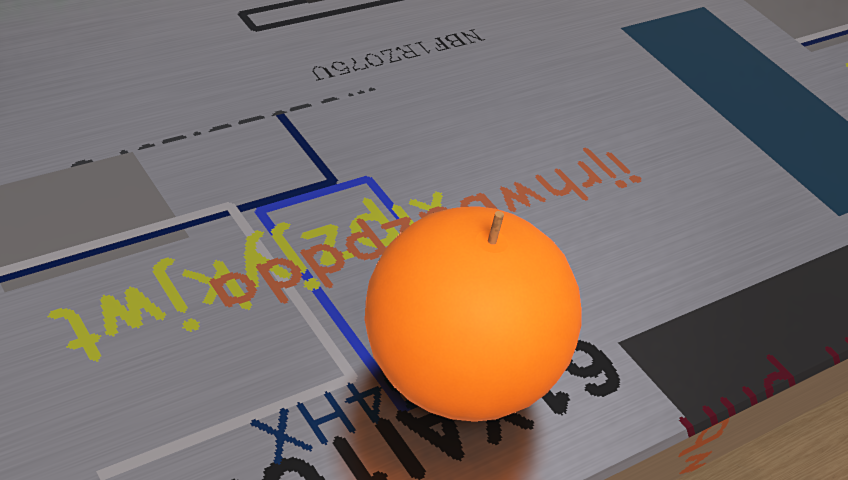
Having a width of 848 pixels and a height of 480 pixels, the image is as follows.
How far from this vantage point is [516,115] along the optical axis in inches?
18.22

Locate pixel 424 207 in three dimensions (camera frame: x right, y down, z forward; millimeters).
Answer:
(0, -11, 415)

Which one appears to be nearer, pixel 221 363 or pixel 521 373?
pixel 521 373

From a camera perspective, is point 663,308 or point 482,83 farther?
point 482,83

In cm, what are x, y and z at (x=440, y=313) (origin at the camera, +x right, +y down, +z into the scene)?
(0.4, 1.9, 31.2)

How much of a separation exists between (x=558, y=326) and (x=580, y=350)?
0.196 ft

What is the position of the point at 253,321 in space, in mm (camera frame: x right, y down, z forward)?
(-53, 25, 364)

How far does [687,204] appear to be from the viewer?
439mm

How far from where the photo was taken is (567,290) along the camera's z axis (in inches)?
12.83

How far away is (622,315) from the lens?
0.391 metres

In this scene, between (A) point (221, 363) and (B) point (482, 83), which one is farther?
(B) point (482, 83)

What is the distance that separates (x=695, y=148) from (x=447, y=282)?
18.8 cm

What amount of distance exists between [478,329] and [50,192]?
0.165m

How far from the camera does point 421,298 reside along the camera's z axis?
315 mm

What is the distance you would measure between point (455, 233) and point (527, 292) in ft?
0.086

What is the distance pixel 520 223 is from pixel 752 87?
0.701 ft

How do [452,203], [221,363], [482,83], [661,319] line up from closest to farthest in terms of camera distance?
1. [221,363]
2. [661,319]
3. [452,203]
4. [482,83]

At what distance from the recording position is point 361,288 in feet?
1.252

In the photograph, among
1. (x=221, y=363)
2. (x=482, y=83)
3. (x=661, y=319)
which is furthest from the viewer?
(x=482, y=83)

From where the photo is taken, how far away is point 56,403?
331 millimetres

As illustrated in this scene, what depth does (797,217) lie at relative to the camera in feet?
1.457

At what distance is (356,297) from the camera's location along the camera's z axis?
378mm

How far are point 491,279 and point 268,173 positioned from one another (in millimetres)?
129
